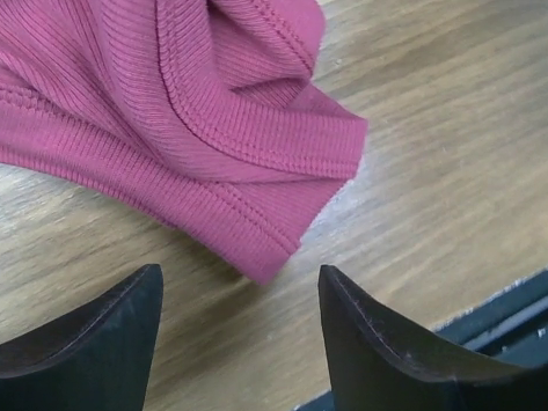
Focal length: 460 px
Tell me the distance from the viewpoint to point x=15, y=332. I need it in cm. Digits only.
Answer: 14.2
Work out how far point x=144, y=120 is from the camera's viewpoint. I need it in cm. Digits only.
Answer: 11.0
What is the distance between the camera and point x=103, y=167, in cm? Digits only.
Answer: 12.6
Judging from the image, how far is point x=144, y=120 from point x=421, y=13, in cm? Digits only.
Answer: 12.0
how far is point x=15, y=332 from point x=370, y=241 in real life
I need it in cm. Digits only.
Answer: 13.1
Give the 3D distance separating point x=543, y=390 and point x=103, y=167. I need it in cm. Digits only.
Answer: 11.6
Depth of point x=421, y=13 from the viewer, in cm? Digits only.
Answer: 17.4
